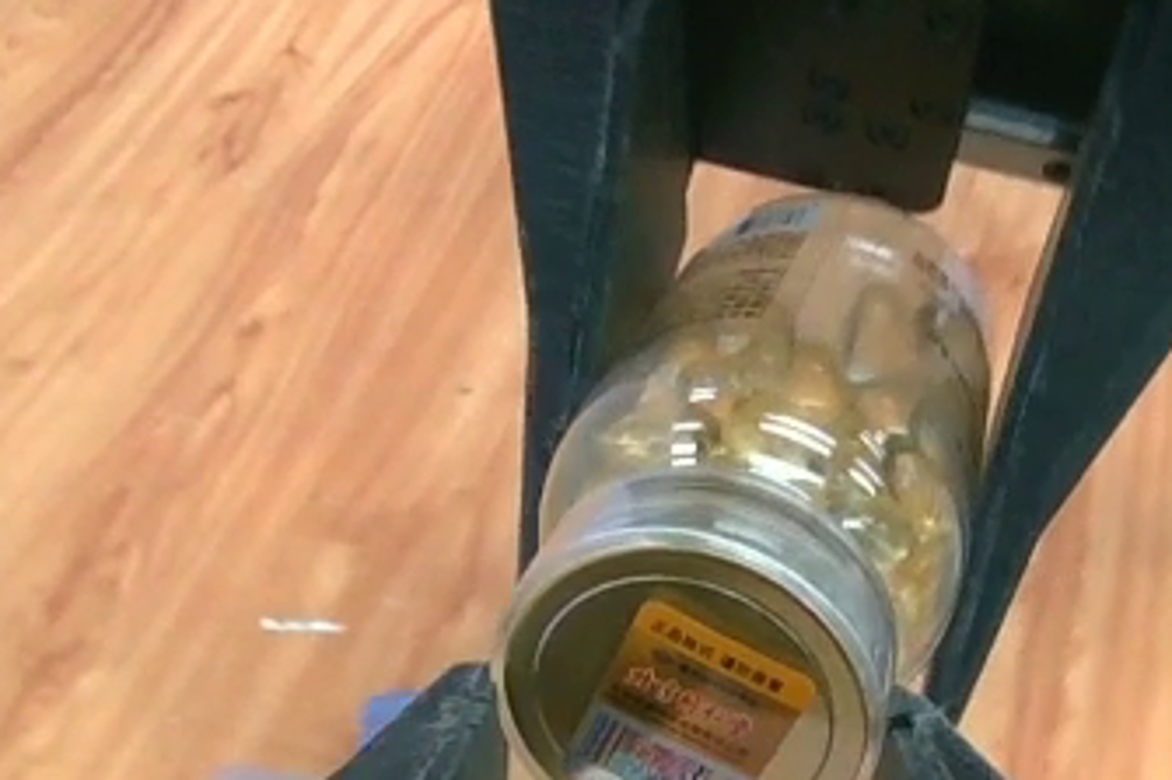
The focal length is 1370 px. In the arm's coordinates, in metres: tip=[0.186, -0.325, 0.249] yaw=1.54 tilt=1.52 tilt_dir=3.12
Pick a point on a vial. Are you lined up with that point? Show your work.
Vial: at (736, 582)
Going straight down, the gripper lands at: (693, 710)
Offset right in the picture ≈ 0.005 m
Offset up in the picture ≈ -0.002 m
Picture right, in the arm's axes = (cos(yaw), sin(yaw)) = (cos(1.54), sin(1.54)) = (0.031, 1.000)
Picture up, in the arm's axes = (-sin(yaw), cos(yaw)) = (-1.000, 0.031)
Move = offset right × picture right + offset up × picture up = 0.005 × (0.031, 1.000) + (-0.002) × (-1.000, 0.031) = (0.002, 0.005) m
New position = tip + move = (0.186, -0.325) + (0.002, 0.005) = (0.188, -0.320) m
Distance to move = √(0.002² + 0.005²) = 0.005 m
Lined up (within 0.02 m)? 0.005 < 0.02, so yes
